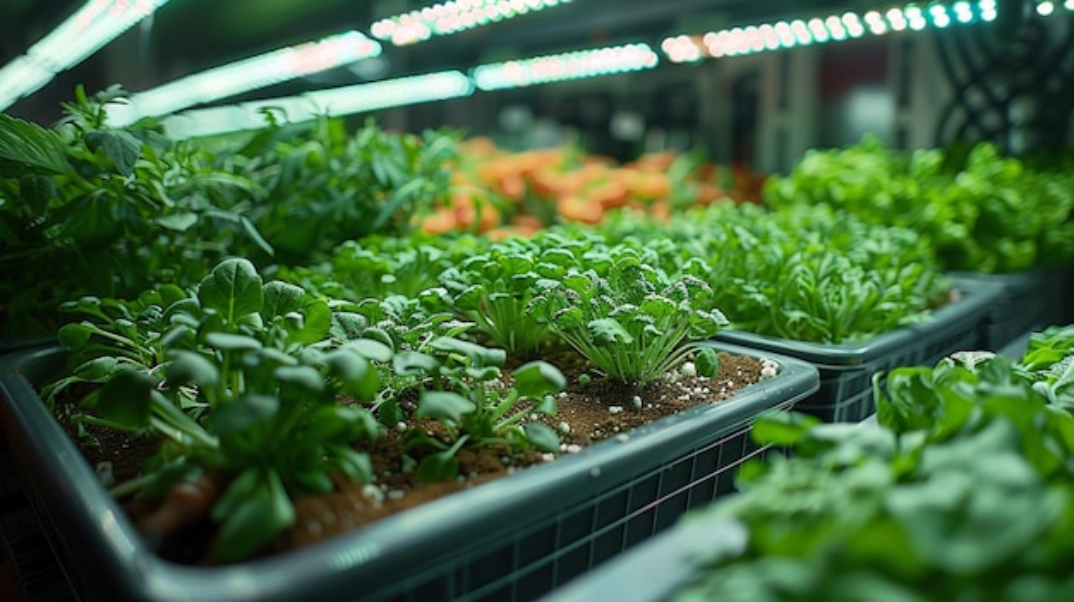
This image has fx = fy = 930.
1. How far back from the lens is the dark plastic growing tray @ (x=880, y=350) (meters)? A rough figure will do. Just the number.
1.08
